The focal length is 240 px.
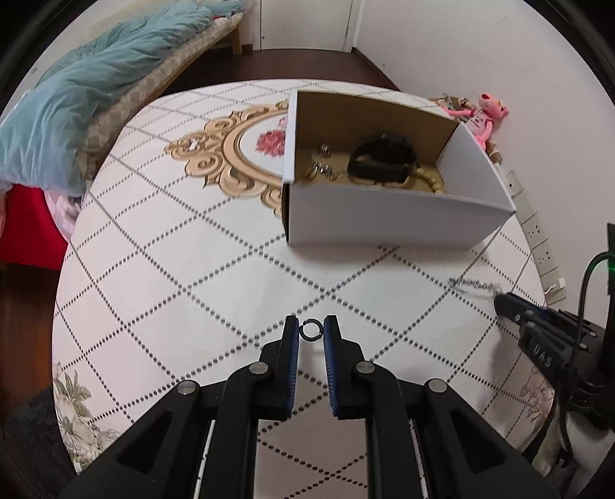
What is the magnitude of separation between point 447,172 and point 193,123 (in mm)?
318

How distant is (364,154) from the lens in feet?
0.73

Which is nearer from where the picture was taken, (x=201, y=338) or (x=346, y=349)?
(x=346, y=349)

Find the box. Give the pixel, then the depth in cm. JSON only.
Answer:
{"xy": [384, 218], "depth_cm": 14.7}

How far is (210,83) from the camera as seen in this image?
1.13m

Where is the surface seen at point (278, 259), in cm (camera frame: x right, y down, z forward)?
(-2.3, -0.1, 17.4)

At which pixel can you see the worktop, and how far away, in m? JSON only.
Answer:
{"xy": [184, 276], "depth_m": 0.161}

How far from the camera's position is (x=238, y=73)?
47.60 inches

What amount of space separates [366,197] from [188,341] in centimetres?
14.8

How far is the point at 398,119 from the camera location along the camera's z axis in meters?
0.19

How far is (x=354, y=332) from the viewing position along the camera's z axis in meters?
0.16

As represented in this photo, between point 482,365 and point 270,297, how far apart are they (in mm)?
189

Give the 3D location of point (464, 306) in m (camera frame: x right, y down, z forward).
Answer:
(0.135, 0.040, 0.170)

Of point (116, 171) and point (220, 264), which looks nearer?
point (220, 264)

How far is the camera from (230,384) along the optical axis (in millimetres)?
69

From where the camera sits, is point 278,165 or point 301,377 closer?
point 301,377

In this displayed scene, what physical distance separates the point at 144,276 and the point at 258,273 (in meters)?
0.10

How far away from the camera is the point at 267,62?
132.7 centimetres

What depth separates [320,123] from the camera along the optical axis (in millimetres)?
197
